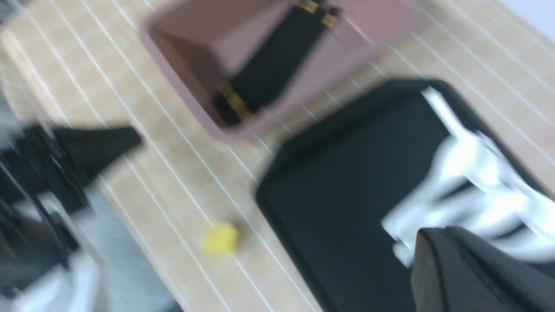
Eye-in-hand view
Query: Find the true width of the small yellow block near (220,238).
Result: Approx. 4.1 cm.
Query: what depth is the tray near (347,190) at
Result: Approx. 49.8 cm.
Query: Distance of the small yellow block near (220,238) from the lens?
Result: Approx. 46.3 cm.
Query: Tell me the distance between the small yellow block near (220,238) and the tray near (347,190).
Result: Approx. 16.9 cm.
